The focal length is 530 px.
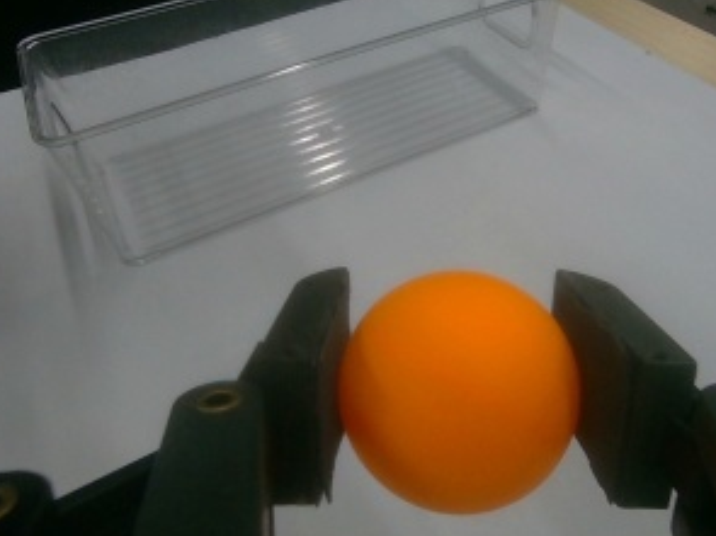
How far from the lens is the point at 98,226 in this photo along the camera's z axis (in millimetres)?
283

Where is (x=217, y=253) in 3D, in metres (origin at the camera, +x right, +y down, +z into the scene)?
(-0.067, -0.007, 0.263)

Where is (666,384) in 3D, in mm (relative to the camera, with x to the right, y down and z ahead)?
(40, 15, 64)

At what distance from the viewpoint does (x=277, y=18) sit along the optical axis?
306 mm

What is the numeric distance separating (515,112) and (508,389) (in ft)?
0.905

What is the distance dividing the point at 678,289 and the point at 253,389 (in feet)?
0.719

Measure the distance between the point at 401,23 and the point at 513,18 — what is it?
0.329 feet

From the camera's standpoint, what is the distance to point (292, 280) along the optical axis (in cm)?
24.7

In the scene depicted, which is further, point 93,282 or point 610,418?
point 93,282

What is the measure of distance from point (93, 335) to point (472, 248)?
6.85 inches

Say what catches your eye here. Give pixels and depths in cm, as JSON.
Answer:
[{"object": "ball", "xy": [459, 389], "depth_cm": 6.8}]

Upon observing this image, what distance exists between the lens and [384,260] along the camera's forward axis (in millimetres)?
250

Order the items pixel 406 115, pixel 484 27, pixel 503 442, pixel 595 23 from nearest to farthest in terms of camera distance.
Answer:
pixel 503 442, pixel 484 27, pixel 406 115, pixel 595 23

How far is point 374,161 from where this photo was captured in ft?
0.951

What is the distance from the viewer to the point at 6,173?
1.045ft

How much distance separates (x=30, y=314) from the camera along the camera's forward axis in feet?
0.818

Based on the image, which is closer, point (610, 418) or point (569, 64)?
point (610, 418)

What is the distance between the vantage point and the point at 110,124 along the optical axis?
0.689 feet
